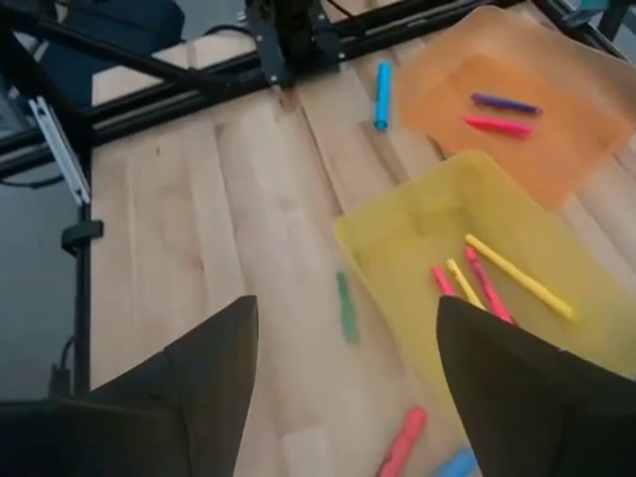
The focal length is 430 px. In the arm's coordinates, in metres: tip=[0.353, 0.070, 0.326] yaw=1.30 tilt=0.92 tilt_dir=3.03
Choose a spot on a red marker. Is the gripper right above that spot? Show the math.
Red marker: pixel (412, 432)
Going straight down, the gripper lands at: (397, 445)
Offset right in the image ~ 0.015 m
Offset up in the image ~ 0.010 m
Image right, in the arm's axes = (cos(yaw), sin(yaw)) = (cos(1.30), sin(1.30)) = (0.267, 0.964)
Image up, in the arm's axes = (-sin(yaw), cos(yaw)) = (-0.964, 0.267)
Move = offset right * image right + offset up * image up = 0.015 * (0.267, 0.964) + 0.010 * (-0.964, 0.267) = (-0.006, 0.017) m
Target = tip + move = (0.353, 0.070) + (-0.006, 0.017) = (0.347, 0.087) m
Length of the move = sqrt((-0.006)**2 + 0.017**2) = 0.018 m
Lined up (within 0.02 m)? 0.018 < 0.02, so yes
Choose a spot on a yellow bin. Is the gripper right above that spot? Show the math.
Yellow bin: pixel (400, 233)
Going straight down, the gripper lands at: (397, 445)
Offset right in the image ~ 0.026 m
Offset up in the image ~ 0.226 m
Image right, in the arm's axes = (cos(yaw), sin(yaw)) = (cos(1.30), sin(1.30)) = (0.267, 0.964)
Image up, in the arm's axes = (-sin(yaw), cos(yaw)) = (-0.964, 0.267)
Move = offset right * image right + offset up * image up = 0.026 * (0.267, 0.964) + 0.226 * (-0.964, 0.267) = (-0.211, 0.085) m
Target = tip + move = (0.353, 0.070) + (-0.211, 0.085) = (0.142, 0.155) m
Length of the move = sqrt((-0.211)**2 + 0.085**2) = 0.227 m
Lined up (within 0.02 m)? 0.227 >= 0.02, so no
